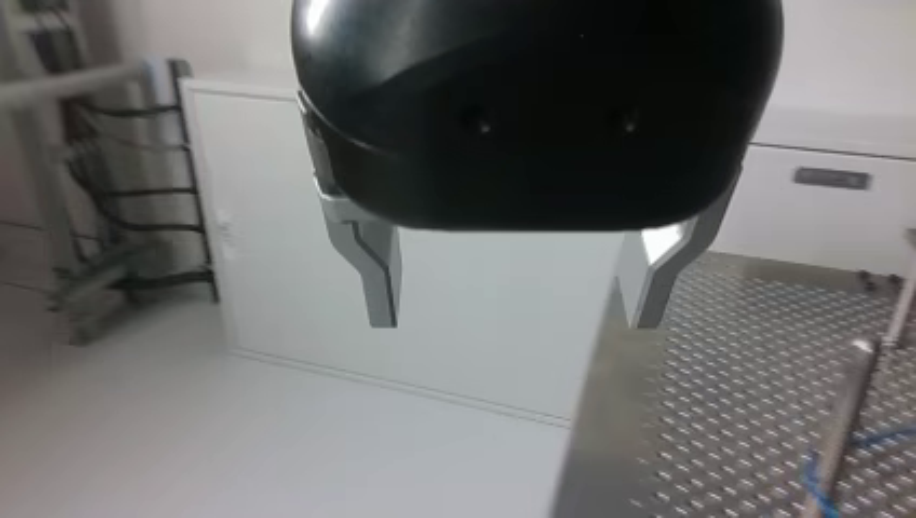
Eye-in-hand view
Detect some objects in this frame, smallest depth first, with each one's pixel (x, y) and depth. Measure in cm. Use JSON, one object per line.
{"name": "metal rod", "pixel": [854, 387], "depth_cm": 29.0}
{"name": "white cabinet", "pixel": [770, 214], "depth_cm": 115.8}
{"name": "white cabinet", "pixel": [504, 322], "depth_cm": 144.5}
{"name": "metal rod", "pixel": [24, 93], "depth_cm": 145.0}
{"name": "metal frame", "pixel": [24, 98], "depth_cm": 145.3}
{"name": "metal rod", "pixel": [178, 70], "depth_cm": 166.8}
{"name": "black cable", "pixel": [150, 111], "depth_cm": 170.0}
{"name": "metal rod", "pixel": [57, 223], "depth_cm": 170.8}
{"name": "black cable", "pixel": [74, 167], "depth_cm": 171.6}
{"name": "black cable", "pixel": [167, 281], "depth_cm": 192.7}

